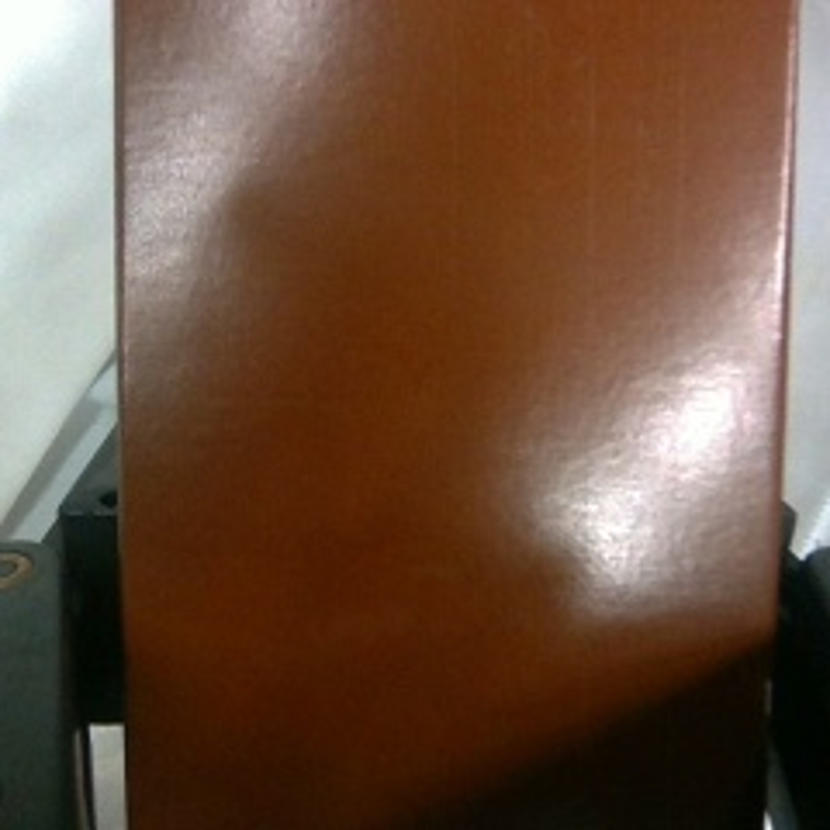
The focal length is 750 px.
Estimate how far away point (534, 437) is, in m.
0.068
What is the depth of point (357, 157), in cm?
6.7
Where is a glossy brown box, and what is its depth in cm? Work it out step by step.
Location: (454, 416)
Edge pixels: (122, 415), (783, 415)
Apparent span = 783 - 122 = 661 px
True span: about 6.0 cm
Depth = focal length * true span / apparent span = 750 * 6.0 / 661 = 6.8 cm
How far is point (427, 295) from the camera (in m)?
0.067
